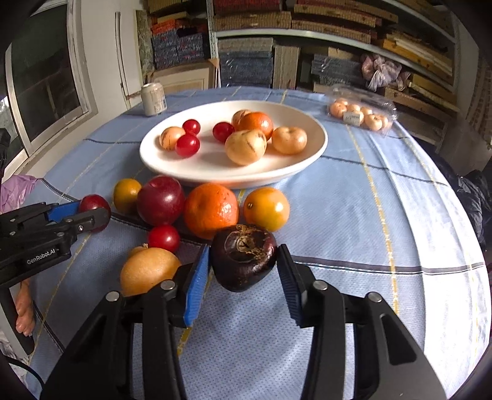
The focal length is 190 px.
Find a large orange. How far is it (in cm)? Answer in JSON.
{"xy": [211, 206], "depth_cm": 13.7}
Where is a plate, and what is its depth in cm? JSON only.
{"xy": [211, 164], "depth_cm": 22.4}
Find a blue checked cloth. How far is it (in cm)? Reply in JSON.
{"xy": [376, 220], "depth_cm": 16.3}
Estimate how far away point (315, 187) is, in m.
0.201
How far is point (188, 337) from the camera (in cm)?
10.1
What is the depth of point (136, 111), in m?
0.476
